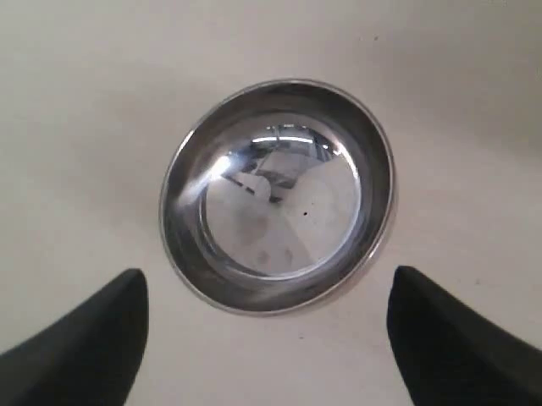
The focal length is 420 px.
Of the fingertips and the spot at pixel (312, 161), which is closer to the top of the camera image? The spot at pixel (312, 161).
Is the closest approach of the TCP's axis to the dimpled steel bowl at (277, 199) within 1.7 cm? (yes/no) No.
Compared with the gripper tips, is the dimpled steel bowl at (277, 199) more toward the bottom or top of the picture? Top.
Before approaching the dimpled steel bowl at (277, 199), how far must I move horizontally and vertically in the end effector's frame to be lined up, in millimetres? 8 mm right and 41 mm down.
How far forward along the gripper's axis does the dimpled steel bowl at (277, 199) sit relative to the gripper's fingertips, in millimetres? 174 mm.
